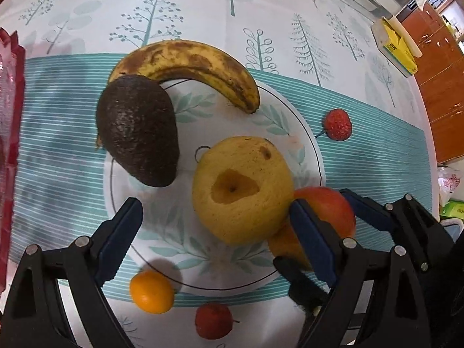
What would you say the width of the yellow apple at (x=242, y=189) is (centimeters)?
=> 6.2
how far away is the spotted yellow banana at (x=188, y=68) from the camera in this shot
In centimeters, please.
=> 16.1
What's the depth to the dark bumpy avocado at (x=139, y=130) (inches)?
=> 4.5
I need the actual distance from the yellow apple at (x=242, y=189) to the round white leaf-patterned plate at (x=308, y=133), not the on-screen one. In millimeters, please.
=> 120
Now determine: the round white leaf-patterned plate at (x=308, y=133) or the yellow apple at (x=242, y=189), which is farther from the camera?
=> round white leaf-patterned plate
